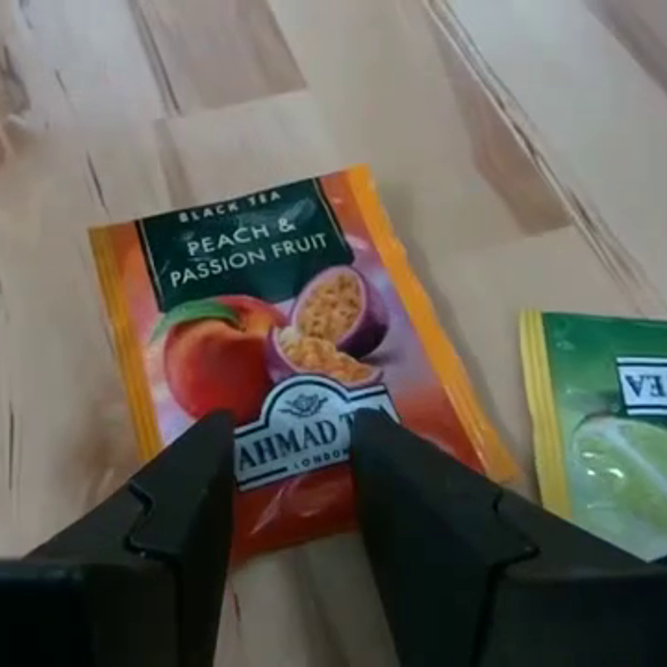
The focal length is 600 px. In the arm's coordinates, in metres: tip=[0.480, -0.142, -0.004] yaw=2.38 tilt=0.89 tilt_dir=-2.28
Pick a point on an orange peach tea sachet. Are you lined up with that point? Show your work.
Orange peach tea sachet: pixel (275, 354)
Spot straight below the gripper: (306, 443)
Offset right in the image ≈ -0.005 m
Offset up in the image ≈ 0.006 m
Image right, in the arm's axes = (cos(yaw), sin(yaw)) = (cos(2.38), sin(2.38)) = (-0.724, 0.690)
Image up, in the arm's axes = (-sin(yaw), cos(yaw)) = (-0.690, -0.724)
Move = offset right · image right + offset up · image up = -0.005 · (-0.724, 0.690) + 0.006 · (-0.690, -0.724) = (-0.001, -0.008) m
Target = tip + move = (0.480, -0.142) + (-0.001, -0.008) = (0.479, -0.150) m
Length of the move = √((-0.001)² + (-0.008)²) = 0.008 m
Lined up (within 0.02 m)? 0.008 < 0.02, so yes
